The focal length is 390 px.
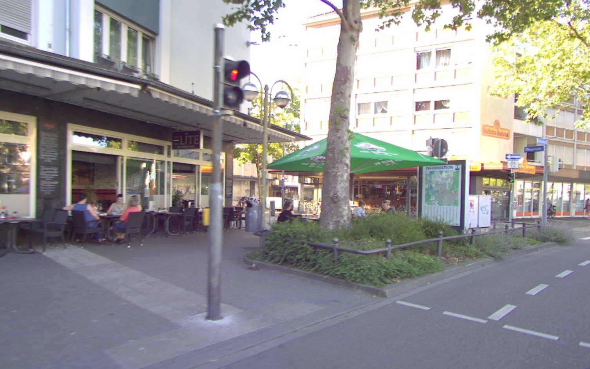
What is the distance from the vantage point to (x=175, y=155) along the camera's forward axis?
13534mm

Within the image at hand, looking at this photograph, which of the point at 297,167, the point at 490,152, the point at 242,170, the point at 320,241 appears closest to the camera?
the point at 320,241

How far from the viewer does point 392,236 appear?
7.72 metres

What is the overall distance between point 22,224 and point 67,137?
2373 millimetres

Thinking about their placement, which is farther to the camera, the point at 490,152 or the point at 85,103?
the point at 490,152

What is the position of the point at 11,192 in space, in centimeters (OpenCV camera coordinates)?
(-661, 17, 857)

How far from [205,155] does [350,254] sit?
10664 millimetres

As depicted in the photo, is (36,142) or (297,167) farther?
(297,167)

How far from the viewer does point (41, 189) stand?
29.4 feet

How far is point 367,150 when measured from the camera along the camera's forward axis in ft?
33.7

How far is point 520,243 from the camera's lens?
423 inches

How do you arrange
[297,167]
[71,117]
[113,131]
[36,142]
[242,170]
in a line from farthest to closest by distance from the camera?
1. [242,170]
2. [297,167]
3. [113,131]
4. [71,117]
5. [36,142]

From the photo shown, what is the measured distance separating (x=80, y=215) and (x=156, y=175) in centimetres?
3167

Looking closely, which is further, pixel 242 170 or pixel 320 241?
pixel 242 170

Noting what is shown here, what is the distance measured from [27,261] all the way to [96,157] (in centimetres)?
454

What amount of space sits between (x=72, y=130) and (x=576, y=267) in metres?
12.3

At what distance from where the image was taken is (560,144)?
108 ft

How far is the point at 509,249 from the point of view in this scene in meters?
9.70

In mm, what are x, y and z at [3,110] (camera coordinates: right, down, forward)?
(-6536, -1597, 8258)

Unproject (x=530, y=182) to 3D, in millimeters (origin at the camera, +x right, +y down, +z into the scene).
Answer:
(18892, -116, 32920)

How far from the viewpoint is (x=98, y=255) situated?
780cm

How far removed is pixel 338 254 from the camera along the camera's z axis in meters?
6.61

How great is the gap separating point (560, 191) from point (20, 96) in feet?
122
